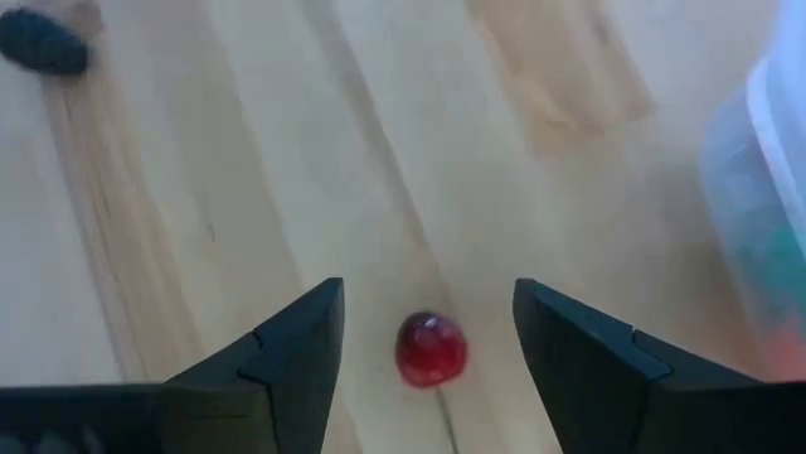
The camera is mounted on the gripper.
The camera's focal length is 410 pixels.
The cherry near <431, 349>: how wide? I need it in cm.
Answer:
2.3 cm.
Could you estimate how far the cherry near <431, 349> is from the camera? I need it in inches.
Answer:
4.7 in.
